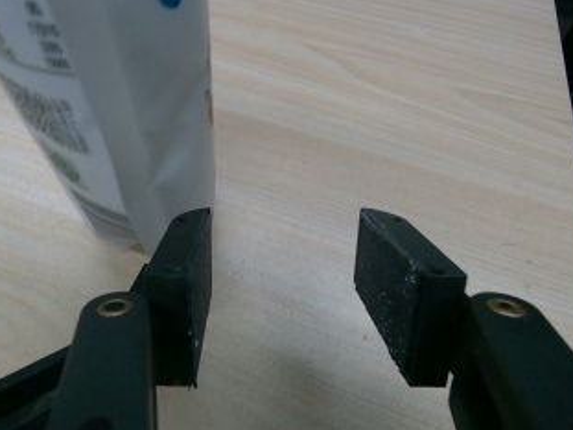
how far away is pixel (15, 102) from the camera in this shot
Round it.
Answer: Approx. 0.08 m
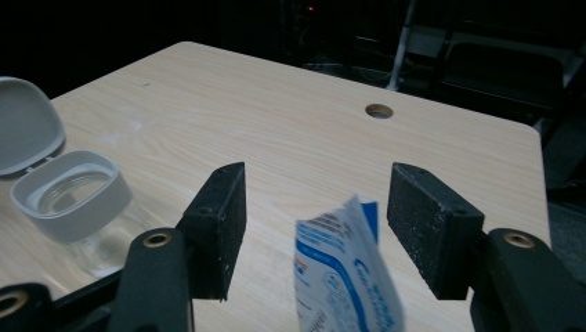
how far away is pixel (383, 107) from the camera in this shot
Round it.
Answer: Approx. 0.55 m
